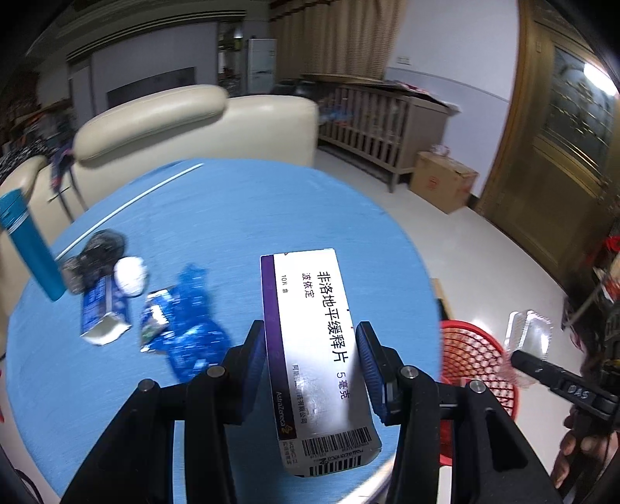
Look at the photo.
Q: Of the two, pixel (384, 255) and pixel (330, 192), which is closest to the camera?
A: In the depth comparison of pixel (384, 255) and pixel (330, 192), the closer one is pixel (384, 255).
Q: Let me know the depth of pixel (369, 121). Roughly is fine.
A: Pixel (369, 121) sits 173 cm from the camera.
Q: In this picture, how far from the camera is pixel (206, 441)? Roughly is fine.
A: From the lens, pixel (206, 441) is about 5 cm away.
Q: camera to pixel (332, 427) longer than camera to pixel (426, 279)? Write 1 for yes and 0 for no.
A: 0
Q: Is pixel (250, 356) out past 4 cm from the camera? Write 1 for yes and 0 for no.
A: 1
